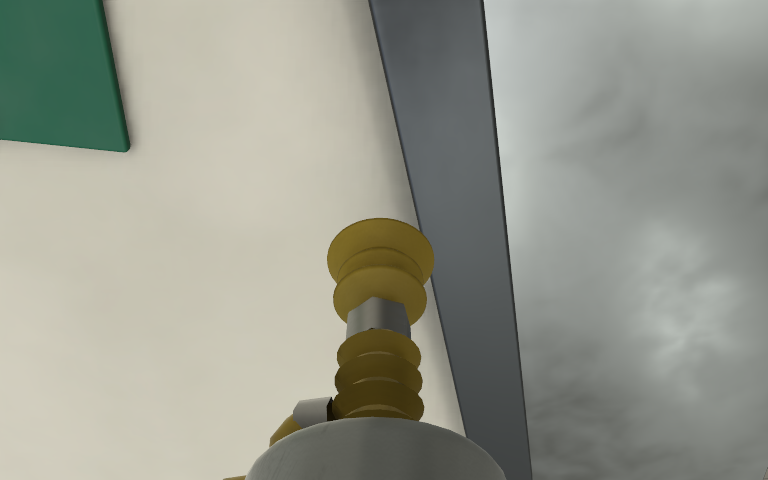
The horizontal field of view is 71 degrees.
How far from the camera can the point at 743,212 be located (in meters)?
0.310

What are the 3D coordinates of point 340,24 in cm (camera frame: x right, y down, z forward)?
(-1.7, -8.6, 21.3)

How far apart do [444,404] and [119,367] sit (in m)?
0.213

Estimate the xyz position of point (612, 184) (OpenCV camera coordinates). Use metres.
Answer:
(0.128, -0.031, 0.300)

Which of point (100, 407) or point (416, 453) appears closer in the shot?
point (416, 453)

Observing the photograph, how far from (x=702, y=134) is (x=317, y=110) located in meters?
0.202

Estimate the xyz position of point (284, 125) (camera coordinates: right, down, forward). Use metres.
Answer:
(-0.045, -0.051, 0.240)

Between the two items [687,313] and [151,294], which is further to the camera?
[687,313]

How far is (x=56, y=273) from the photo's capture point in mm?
296

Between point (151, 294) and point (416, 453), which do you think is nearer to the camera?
point (416, 453)

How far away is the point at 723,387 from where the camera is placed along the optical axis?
1.330ft

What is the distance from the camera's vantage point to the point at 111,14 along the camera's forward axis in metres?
0.213

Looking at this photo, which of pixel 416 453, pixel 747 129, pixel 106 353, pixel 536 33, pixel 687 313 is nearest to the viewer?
pixel 416 453

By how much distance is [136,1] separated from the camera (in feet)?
0.687

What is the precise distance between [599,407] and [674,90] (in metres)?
0.260

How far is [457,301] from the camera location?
0.274 m

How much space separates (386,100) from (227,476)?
335mm

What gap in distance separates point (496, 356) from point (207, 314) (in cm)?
16.8

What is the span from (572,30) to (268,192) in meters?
0.163

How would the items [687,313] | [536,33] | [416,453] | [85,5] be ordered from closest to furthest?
[416,453] < [85,5] < [536,33] < [687,313]

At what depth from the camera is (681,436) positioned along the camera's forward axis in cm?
44.5

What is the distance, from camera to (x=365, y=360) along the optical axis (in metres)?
0.093

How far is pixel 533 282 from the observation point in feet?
1.131
